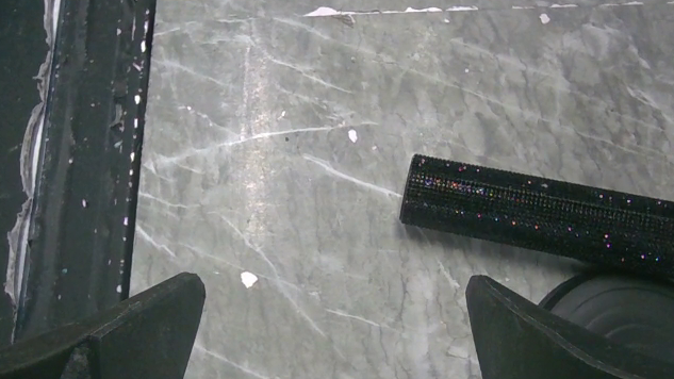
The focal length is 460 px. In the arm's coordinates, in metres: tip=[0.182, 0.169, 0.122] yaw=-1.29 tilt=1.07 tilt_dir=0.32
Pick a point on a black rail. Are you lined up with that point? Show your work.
Black rail: pixel (80, 157)
Where the gripper would land, going straight down: (352, 301)
Gap right in the picture ~ -0.174 m
Gap up in the picture ~ 0.090 m
Picture right, in the arm's axes = (cos(yaw), sin(yaw)) = (cos(-1.29), sin(-1.29)) = (0.277, -0.961)
Picture up, in the arm's axes = (-sin(yaw), cos(yaw)) = (0.961, 0.277)
Move = gap right * picture right + gap up * picture up = -0.174 * (0.277, -0.961) + 0.090 * (0.961, 0.277) = (0.038, 0.192) m
Target = tip + move = (0.182, 0.169) + (0.038, 0.192) = (0.220, 0.361) m
Length of the move = sqrt(0.038**2 + 0.192**2) = 0.196 m
Lined up (within 0.02 m)? 0.196 >= 0.02, so no
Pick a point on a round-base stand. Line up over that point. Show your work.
Round-base stand: pixel (650, 316)
Where the gripper would land, going straight down: (352, 301)
Gap right in the picture ~ 0.156 m
Gap up in the picture ~ -0.008 m
Picture right, in the arm's axes = (cos(yaw), sin(yaw)) = (cos(-1.29), sin(-1.29)) = (0.277, -0.961)
Picture up, in the arm's axes = (-sin(yaw), cos(yaw)) = (0.961, 0.277)
Move = gap right * picture right + gap up * picture up = 0.156 * (0.277, -0.961) + (-0.008) * (0.961, 0.277) = (0.036, -0.152) m
Target = tip + move = (0.182, 0.169) + (0.036, -0.152) = (0.218, 0.017) m
Length of the move = sqrt(0.036**2 + (-0.152)**2) = 0.156 m
Lined up to begin with (within 0.02 m)? 0.156 >= 0.02, so no
